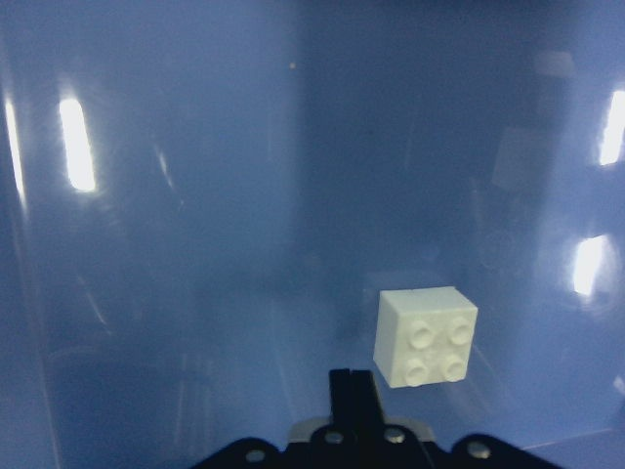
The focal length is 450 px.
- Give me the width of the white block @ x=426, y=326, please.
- 1.5 in
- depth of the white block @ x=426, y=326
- 6.4 in
